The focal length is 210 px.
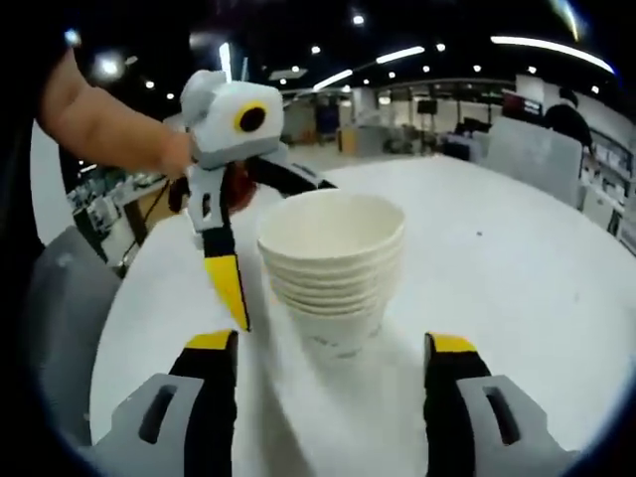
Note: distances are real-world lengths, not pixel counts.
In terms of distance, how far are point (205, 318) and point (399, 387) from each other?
19.4 centimetres

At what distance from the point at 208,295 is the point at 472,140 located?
4.28 m

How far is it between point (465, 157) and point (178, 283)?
4.34 m

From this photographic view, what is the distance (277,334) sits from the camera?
170 mm

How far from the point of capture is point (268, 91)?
0.12 meters

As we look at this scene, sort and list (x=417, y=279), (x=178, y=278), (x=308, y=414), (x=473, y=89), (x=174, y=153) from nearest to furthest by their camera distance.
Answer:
(x=308, y=414) → (x=174, y=153) → (x=417, y=279) → (x=178, y=278) → (x=473, y=89)

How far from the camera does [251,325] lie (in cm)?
17.9

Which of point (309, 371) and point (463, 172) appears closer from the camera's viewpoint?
point (309, 371)

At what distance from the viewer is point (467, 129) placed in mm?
3235

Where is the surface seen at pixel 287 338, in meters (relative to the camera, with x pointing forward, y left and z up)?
(0.166, 0.035, -0.083)

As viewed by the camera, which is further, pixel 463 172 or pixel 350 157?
pixel 350 157

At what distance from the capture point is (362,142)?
15.434 ft

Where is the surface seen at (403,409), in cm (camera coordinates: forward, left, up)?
(10.2, -5.2, -11.4)

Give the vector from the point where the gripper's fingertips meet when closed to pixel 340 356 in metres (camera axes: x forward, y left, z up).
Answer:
(0.020, 0.002, -0.034)

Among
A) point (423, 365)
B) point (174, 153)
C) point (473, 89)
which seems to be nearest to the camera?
point (423, 365)

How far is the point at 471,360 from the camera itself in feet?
0.23

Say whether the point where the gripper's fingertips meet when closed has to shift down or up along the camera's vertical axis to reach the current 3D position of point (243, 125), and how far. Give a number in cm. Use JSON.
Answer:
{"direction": "up", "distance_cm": 14.0}

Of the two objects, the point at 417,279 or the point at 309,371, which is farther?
the point at 417,279

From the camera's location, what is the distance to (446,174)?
0.57m

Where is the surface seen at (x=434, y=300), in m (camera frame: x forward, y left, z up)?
(0.183, -0.105, -0.058)

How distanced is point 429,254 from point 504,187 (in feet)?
1.70

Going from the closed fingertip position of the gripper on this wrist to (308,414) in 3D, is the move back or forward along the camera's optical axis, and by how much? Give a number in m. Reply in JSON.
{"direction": "back", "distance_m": 0.021}

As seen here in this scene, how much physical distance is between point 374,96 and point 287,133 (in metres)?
2.57

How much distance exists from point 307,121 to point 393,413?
19.640 ft

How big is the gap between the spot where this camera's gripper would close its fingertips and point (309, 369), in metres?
0.05

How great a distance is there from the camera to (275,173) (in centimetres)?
17.7

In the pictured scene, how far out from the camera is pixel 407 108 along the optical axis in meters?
4.20
